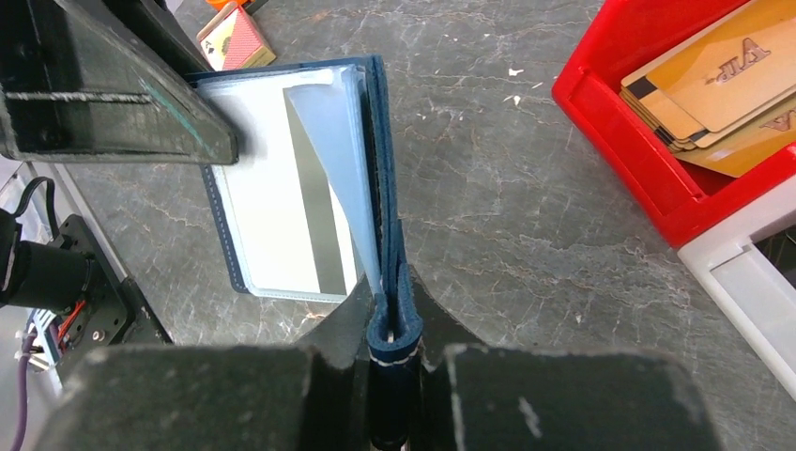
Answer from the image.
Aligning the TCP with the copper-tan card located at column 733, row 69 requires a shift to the right.
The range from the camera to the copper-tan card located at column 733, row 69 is 22.3 cm.
